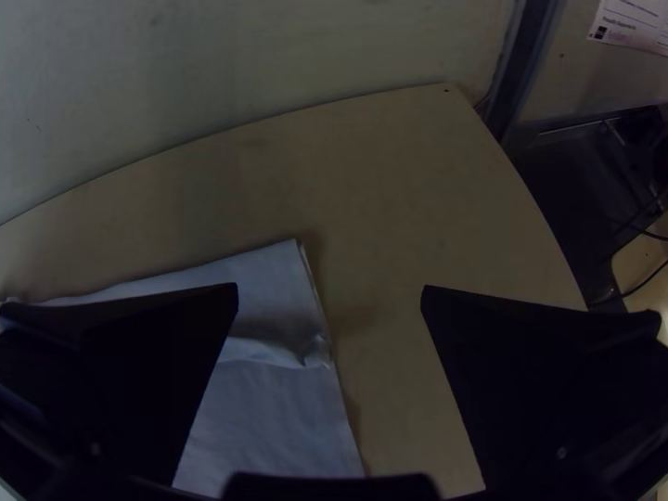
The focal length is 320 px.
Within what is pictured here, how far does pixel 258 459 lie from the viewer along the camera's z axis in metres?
0.246

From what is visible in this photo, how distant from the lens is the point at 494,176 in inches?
13.80

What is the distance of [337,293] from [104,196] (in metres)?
0.359

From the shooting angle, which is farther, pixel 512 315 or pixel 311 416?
pixel 311 416

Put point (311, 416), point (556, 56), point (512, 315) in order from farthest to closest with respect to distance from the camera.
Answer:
point (556, 56)
point (311, 416)
point (512, 315)

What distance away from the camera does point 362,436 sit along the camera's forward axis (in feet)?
0.836

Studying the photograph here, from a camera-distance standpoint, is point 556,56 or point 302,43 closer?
point 302,43

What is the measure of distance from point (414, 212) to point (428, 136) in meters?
0.117

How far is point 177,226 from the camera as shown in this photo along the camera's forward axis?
34.5 centimetres

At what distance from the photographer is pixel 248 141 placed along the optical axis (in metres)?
0.390

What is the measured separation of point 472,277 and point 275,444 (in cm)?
25.2

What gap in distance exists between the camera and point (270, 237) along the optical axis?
335 millimetres

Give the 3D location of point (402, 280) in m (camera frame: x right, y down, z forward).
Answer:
(0.067, 0.031, 0.310)

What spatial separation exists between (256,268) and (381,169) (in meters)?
0.182

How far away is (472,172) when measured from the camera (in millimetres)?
355

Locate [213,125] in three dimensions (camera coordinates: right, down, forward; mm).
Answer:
(-172, -174, 405)

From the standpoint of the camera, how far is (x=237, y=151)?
384 mm

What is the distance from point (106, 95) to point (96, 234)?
0.188m

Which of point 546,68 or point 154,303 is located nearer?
point 154,303

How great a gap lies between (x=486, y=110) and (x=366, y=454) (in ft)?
1.904

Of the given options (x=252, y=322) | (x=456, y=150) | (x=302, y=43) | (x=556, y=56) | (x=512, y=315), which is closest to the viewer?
(x=512, y=315)

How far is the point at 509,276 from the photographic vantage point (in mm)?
302

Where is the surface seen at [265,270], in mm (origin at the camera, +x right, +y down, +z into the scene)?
(-67, 20, 311)
